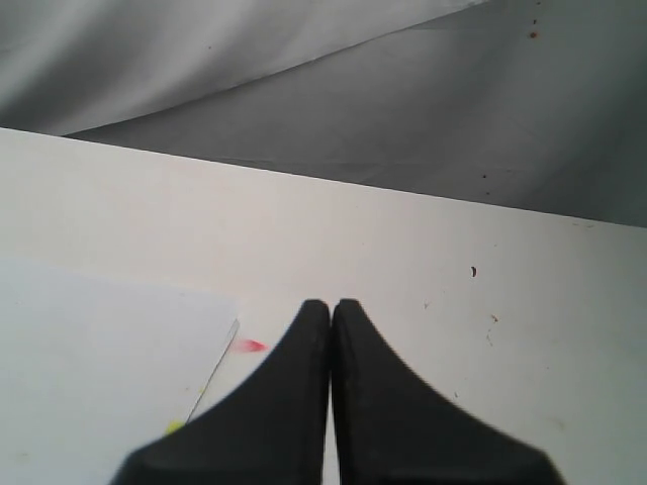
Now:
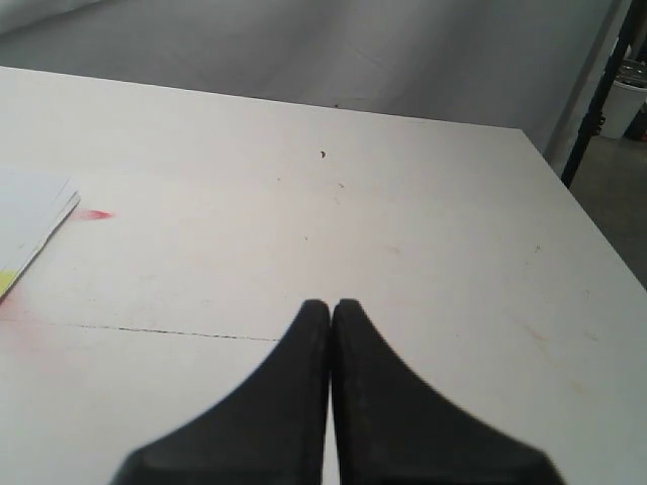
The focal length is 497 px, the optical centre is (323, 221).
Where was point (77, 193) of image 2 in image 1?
[236, 320]
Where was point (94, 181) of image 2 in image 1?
[251, 302]
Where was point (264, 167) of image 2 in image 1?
[411, 288]
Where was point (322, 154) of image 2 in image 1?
[473, 270]
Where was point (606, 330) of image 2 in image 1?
out of view
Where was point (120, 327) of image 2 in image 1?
out of view
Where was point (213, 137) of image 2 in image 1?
[360, 246]
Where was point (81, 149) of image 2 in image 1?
[240, 260]
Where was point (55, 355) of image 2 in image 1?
out of view
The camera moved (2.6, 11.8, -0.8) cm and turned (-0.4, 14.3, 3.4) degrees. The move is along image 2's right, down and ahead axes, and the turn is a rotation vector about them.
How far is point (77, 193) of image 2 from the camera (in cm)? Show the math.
Same point in image 1: (236, 320)
Lens distortion: small
Without the rotation = (236, 320) rotated by (0.4, -14.3, -3.4) degrees = (106, 333)
Parallax in y = 333 - 193 = 140 px
Pixels from centre = 333 - 221 = 112 px
Depth = (focal length * move down - pixels from centre * move ahead) / parallax = (497 * 11.8 - 112 * (-0.8)) / 140 = (5864.6 - (-89.6)) / 140 = 5954.2 / 140 = 42.5 cm
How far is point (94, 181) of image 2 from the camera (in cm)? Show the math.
Same point in image 1: (251, 302)
Lens distortion: small
Without the rotation = (251, 302) rotated by (0.4, -14.3, -3.4) degrees = (122, 312)
Parallax in y = 312 - 181 = 131 px
Pixels from centre = 312 - 221 = 91 px
Depth = (focal length * move down - pixels from centre * move ahead) / parallax = (497 * 11.8 - 91 * (-0.8)) / 131 = (5864.6 - (-72.8)) / 131 = 5937.4 / 131 = 45.3 cm
